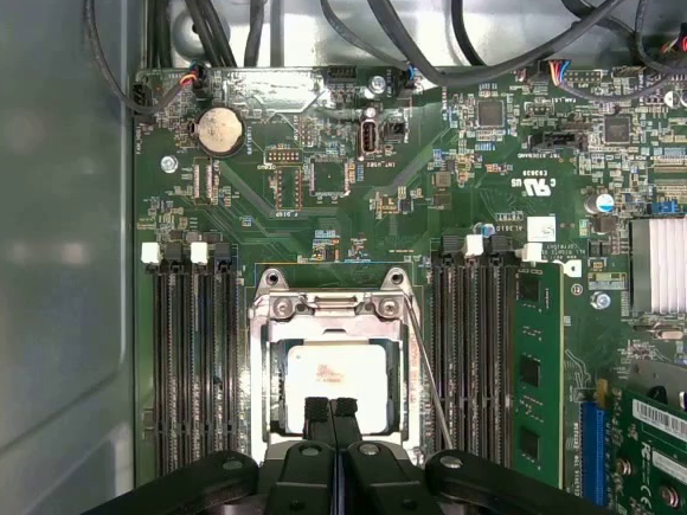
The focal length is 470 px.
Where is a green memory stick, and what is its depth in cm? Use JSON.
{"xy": [539, 361], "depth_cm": 18.8}
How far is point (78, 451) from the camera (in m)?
0.166
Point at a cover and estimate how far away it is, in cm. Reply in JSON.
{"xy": [332, 313], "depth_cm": 20.5}
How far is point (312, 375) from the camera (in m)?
0.203
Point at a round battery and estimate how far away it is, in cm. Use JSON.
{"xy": [216, 129], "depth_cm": 20.8}
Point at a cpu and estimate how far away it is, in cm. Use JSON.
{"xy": [338, 377], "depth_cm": 20.3}
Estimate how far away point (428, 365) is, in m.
0.206
